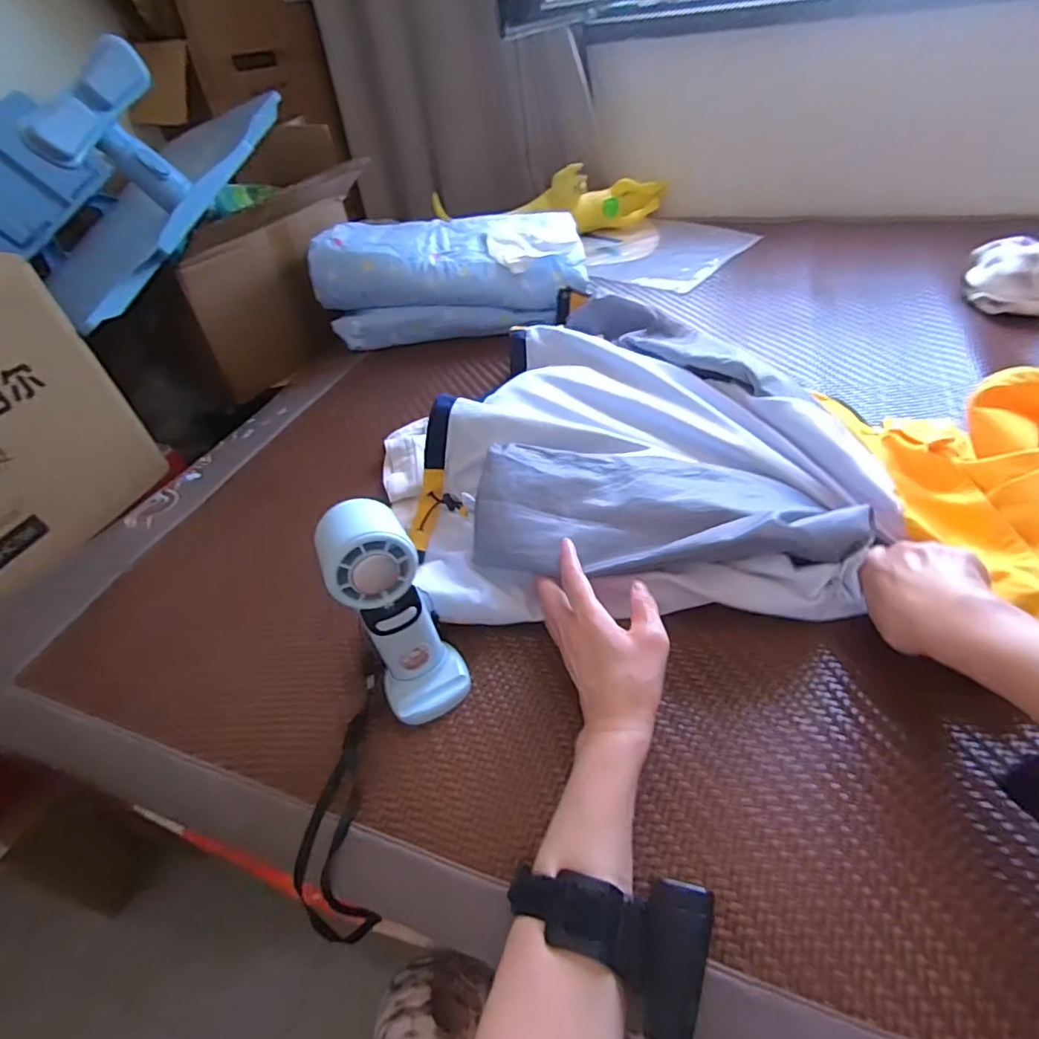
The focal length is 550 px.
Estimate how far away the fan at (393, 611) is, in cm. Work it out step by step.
Endpoints: (338, 503), (444, 715)
Physical span: about 17.5 cm
Span in the image = sqrt((444 - 338)^2 + (715 - 503)^2) = 237 px
Depth = focal length * physical span / span in the image = 550 * 17.5 / 237 = 40.6 cm
